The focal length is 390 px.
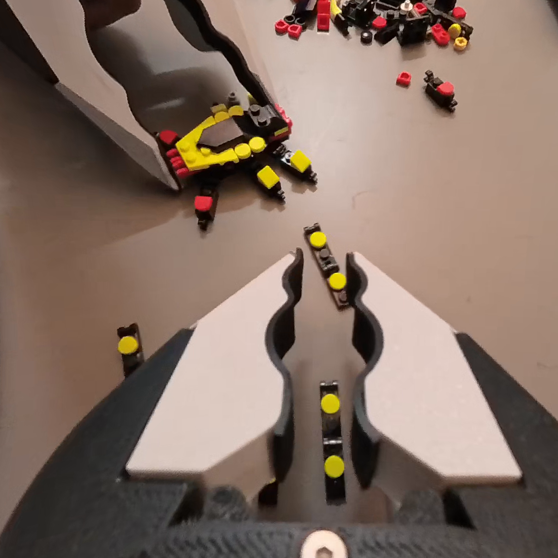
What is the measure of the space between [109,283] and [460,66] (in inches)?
9.49

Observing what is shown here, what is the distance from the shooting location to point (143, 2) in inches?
11.00

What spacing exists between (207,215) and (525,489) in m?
0.179

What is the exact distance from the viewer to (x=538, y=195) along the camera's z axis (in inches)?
7.67

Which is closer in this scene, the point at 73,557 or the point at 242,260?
the point at 73,557

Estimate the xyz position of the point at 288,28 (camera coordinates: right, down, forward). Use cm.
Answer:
(0.9, -16.0, 25.3)

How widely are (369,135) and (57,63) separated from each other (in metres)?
0.151

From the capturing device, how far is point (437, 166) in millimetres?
208

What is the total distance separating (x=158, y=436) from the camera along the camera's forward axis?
72 millimetres

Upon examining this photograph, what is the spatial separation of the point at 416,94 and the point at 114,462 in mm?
242

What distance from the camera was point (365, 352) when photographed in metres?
0.107

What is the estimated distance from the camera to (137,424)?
0.244 feet

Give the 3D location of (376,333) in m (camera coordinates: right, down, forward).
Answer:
(0.025, 0.013, 0.092)

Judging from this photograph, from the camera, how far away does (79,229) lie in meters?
0.216

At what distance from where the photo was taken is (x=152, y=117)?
240 millimetres

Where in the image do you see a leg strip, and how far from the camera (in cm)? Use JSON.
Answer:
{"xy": [327, 267], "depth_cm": 18.6}
